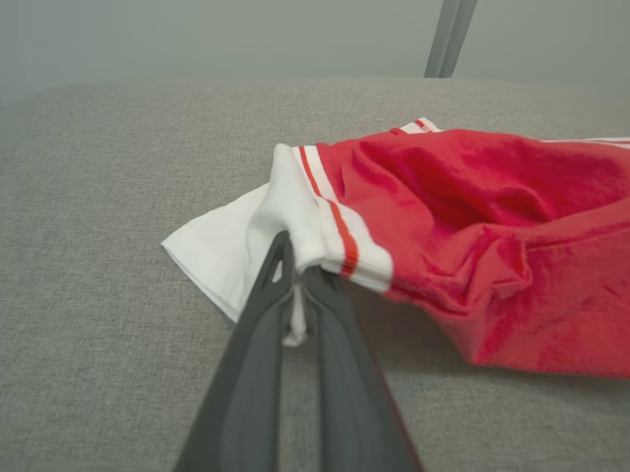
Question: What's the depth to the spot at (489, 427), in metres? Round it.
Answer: 0.13

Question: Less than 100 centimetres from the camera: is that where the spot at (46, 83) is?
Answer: yes

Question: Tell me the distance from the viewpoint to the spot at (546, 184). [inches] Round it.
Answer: 6

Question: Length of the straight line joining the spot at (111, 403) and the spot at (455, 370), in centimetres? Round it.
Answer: 14

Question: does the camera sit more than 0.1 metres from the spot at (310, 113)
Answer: yes

